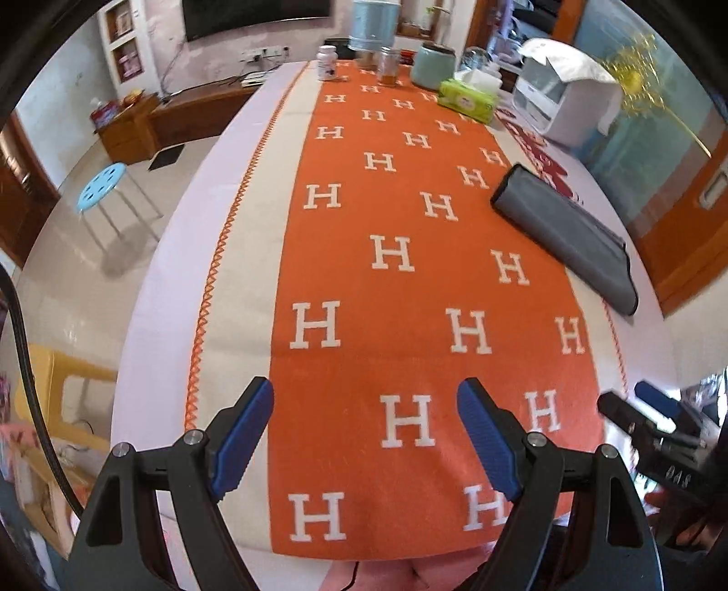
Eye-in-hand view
<question>How far away from the viewer does point <470, 77> sit? Roughly is fine.</question>
<answer>About 44 centimeters.</answer>
<question>Say which is nearer to the lens: point <229, 486> or point <399, 216>.</question>
<answer>Point <229, 486>.</answer>
<question>How much distance separates the camera from point <376, 394>? Roughly is fine.</question>
<answer>About 23 centimeters.</answer>
<question>Checking: how far is point <470, 77> from point <232, 451>? Roughly is fine.</question>
<answer>About 74 centimeters.</answer>
<question>Less than 10 centimeters between the lens and point <232, 451>? Write 1 for yes and 0 for no.</question>
<answer>1</answer>
<question>how far is point <229, 486> from point <328, 505> in real life
Roughly is fine.</question>
<answer>About 16 centimeters.</answer>
<question>Tell me the distance between the camera and point <297, 137>. Roughly is fine.</question>
<answer>About 39 centimeters.</answer>
<question>How far away from the viewer does point <328, 505> sit? Roughly is fine.</question>
<answer>About 19 centimeters.</answer>
